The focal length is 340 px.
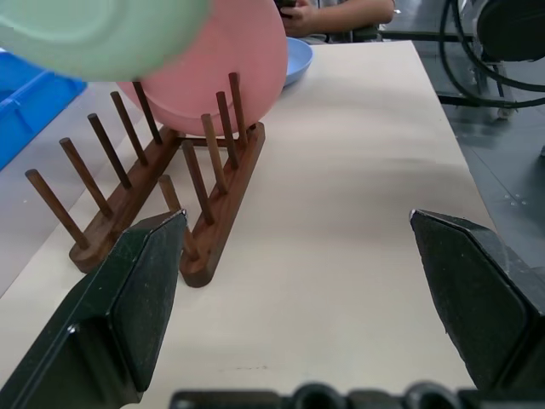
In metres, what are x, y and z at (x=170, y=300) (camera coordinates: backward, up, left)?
(-0.086, -0.024, 0.026)

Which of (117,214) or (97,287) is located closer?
(97,287)

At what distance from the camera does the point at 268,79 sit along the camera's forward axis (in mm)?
325

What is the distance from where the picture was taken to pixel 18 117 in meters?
0.428

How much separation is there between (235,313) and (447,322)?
179 millimetres

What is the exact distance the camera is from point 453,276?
8.1 cm

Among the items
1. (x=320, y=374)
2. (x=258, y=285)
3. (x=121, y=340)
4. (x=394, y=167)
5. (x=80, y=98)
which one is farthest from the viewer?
(x=80, y=98)

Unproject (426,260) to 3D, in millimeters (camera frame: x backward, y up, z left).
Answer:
(-95, -15, -44)

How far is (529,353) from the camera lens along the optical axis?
6.1cm

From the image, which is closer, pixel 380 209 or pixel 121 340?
pixel 121 340

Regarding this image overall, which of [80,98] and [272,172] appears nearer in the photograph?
[272,172]

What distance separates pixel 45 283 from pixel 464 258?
1.003ft

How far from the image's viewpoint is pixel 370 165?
1.154 ft

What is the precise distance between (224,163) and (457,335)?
12.19 inches

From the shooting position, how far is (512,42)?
0.780 ft

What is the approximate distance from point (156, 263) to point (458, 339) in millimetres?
73

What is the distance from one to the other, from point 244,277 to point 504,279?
21.3 centimetres

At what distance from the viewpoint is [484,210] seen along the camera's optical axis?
293 millimetres

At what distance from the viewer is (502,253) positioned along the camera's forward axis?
7.1 centimetres

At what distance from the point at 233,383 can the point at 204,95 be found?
0.266 metres

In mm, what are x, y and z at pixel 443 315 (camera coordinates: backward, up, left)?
(-85, -28, -44)

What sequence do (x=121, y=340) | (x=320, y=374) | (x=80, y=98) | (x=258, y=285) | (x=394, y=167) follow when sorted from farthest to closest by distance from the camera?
(x=80, y=98), (x=394, y=167), (x=258, y=285), (x=320, y=374), (x=121, y=340)

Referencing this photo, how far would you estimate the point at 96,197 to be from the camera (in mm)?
289
